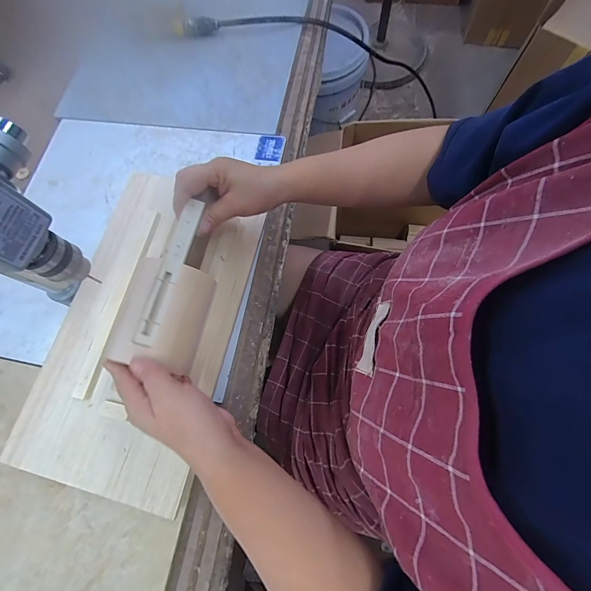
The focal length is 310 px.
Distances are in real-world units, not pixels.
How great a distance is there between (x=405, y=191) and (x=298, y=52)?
1.301 ft

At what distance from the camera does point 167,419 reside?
22.9 centimetres

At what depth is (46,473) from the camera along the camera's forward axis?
0.33 m

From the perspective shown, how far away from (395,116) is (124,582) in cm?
154.6

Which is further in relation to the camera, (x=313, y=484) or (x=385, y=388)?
(x=313, y=484)

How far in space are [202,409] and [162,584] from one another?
0.23 metres

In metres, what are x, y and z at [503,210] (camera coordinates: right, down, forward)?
(0.127, -0.052, 0.191)

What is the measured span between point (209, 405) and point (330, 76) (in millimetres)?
1018

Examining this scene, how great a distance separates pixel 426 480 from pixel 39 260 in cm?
29.3

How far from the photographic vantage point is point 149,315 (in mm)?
281

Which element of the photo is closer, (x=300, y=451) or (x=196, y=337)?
(x=196, y=337)

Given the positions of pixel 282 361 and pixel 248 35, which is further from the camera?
pixel 248 35

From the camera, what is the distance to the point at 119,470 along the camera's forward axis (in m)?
0.33

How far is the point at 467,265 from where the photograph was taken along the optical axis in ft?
0.67

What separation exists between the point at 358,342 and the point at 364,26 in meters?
1.13

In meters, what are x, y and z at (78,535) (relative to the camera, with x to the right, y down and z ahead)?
(-0.235, 0.259, 0.335)

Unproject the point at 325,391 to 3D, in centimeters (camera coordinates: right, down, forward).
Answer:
(4.2, 13.2, 42.9)

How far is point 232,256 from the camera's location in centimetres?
38.6

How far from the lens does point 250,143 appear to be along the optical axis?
489 millimetres

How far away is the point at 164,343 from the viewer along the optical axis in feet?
0.92

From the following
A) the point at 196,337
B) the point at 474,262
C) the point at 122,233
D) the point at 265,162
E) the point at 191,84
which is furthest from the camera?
the point at 191,84

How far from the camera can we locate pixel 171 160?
49.1 centimetres

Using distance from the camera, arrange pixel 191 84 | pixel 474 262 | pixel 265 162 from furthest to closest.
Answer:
pixel 191 84
pixel 265 162
pixel 474 262
